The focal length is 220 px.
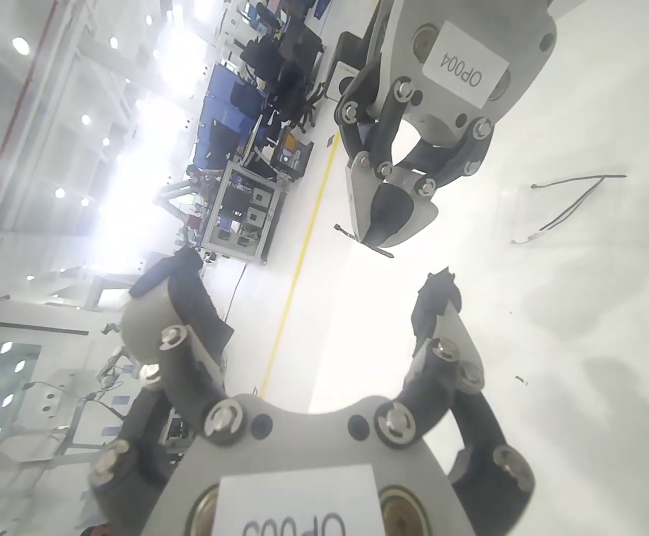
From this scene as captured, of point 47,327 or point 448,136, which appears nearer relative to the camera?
point 448,136

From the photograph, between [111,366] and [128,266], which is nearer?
[111,366]

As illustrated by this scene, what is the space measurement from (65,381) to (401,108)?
619.3 cm

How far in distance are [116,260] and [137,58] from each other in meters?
4.042

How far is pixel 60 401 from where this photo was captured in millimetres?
3861

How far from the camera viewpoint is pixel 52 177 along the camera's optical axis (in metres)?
4.317

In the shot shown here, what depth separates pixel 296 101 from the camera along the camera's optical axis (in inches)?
126.68

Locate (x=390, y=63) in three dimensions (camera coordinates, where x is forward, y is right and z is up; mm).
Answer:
(109, 38, 98)

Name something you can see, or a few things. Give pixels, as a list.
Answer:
- zip tie (382, 250)

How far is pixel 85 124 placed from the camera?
453.7 cm

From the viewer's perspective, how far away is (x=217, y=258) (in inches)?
239.59

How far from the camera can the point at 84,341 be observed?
4.207 metres

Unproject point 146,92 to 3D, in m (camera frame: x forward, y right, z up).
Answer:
(4.653, -3.411, 3.567)

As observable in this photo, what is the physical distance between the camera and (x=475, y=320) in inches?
12.59

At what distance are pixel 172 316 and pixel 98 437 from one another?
5486mm

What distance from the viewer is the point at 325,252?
2019 mm

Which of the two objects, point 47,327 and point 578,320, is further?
point 47,327

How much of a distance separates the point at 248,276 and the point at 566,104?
392.2cm
